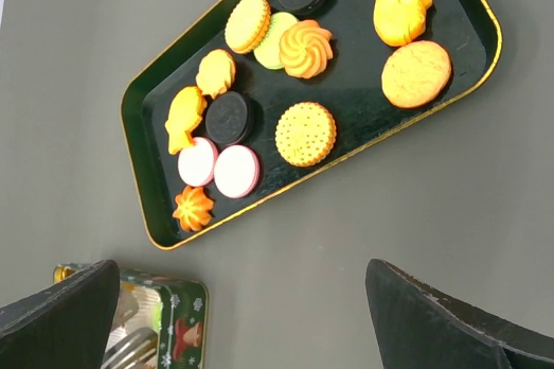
to get centred horizontally in the frame, the orange cookie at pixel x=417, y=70 needs to go left.
To be horizontally centred in the photo, the black tray at pixel x=462, y=23 would need to move left.
